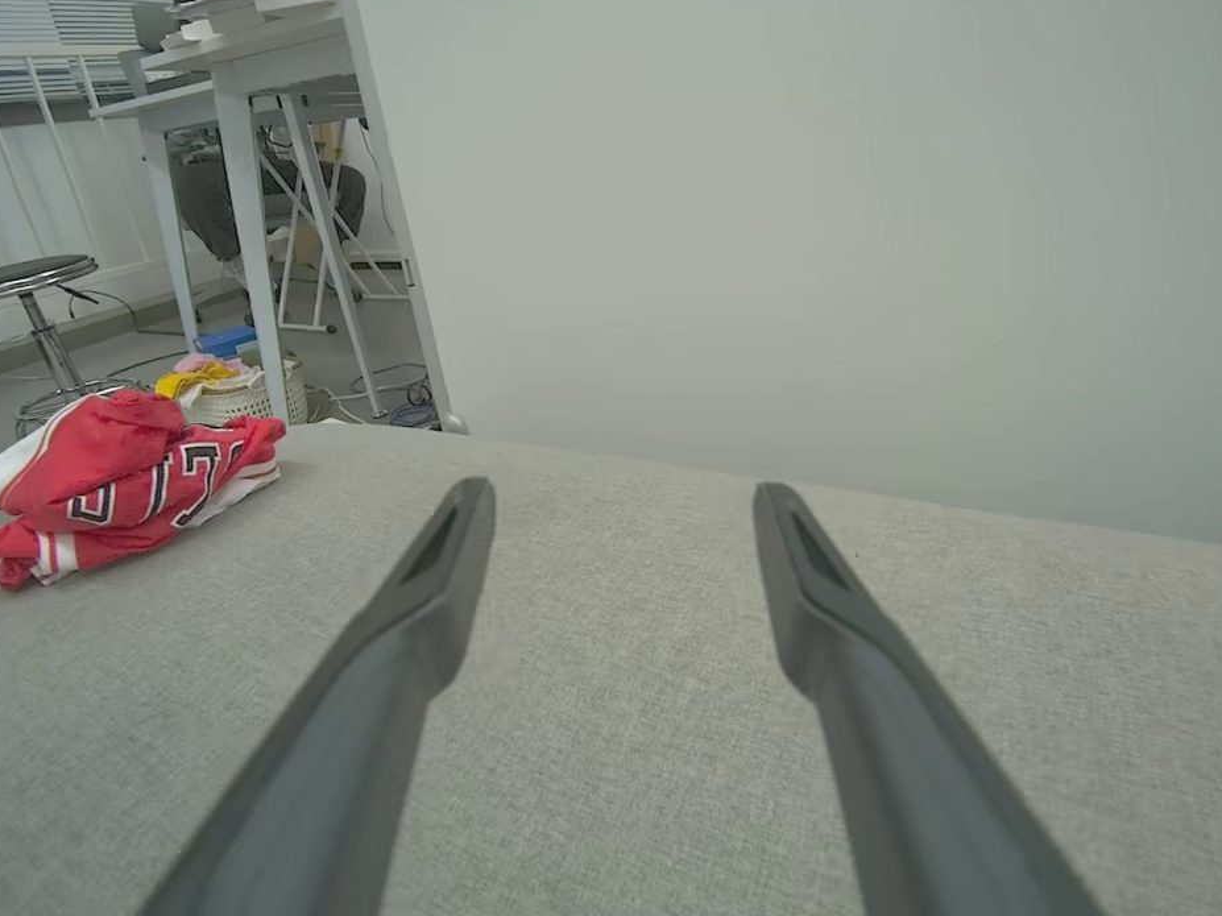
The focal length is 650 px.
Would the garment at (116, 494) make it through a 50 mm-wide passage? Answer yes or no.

No

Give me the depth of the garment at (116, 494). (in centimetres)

Approximately 37.8 cm

